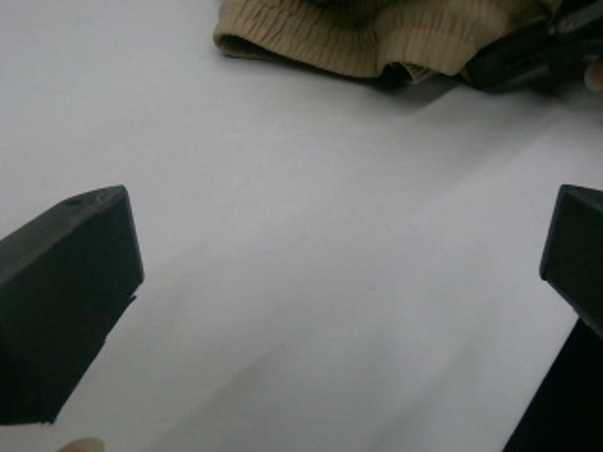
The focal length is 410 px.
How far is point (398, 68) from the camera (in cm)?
24.2
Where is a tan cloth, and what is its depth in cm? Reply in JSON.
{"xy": [355, 38], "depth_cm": 22.9}
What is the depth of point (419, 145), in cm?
19.8
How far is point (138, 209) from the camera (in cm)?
15.5
